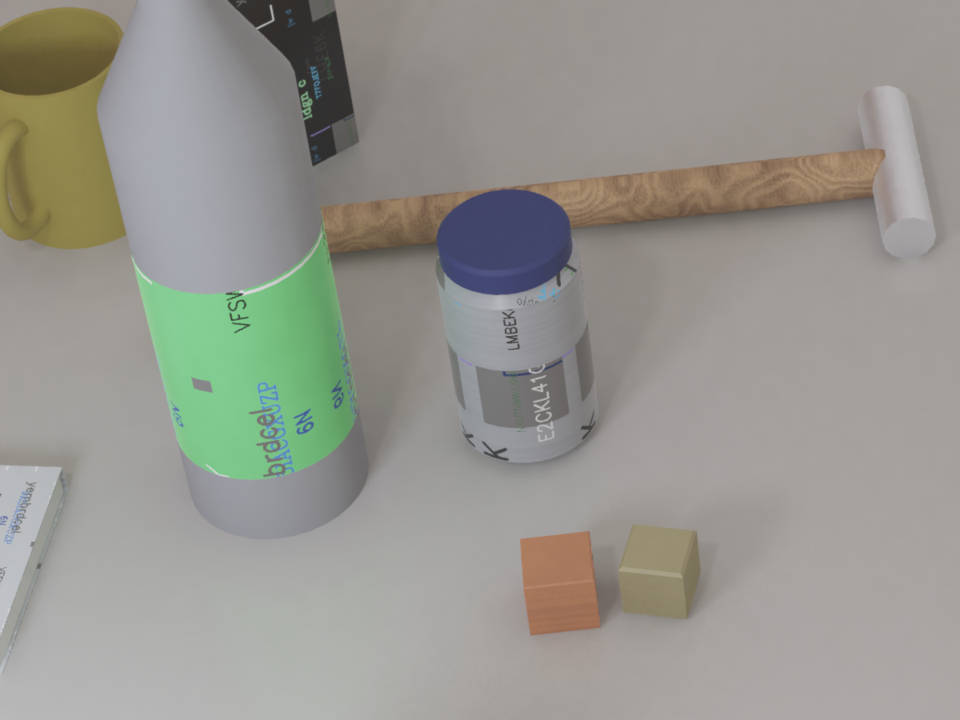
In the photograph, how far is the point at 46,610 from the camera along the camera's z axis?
1474mm

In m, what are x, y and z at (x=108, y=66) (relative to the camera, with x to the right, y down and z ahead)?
(-0.192, -0.151, 1.619)

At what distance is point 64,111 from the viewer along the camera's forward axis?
1612 mm

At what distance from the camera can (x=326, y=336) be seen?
1.437 metres

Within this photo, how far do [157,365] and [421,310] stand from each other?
0.137 metres

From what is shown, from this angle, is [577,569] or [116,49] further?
[116,49]

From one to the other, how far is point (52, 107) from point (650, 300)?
0.322 metres

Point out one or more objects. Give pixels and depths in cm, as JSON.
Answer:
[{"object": "hammer", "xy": [698, 190], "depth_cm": 161.6}, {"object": "block", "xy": [659, 571], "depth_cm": 140.6}]

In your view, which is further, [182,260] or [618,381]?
[618,381]

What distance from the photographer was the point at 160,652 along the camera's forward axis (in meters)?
1.446

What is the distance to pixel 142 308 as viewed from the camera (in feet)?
5.347

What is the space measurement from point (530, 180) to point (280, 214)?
0.319 metres

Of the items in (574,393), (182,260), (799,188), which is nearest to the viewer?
(182,260)

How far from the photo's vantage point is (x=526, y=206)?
4.788 ft

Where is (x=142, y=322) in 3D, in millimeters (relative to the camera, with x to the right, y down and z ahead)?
(-175, -19, 1621)

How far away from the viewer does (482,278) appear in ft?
4.693

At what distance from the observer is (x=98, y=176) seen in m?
1.645

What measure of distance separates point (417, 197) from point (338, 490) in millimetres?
208
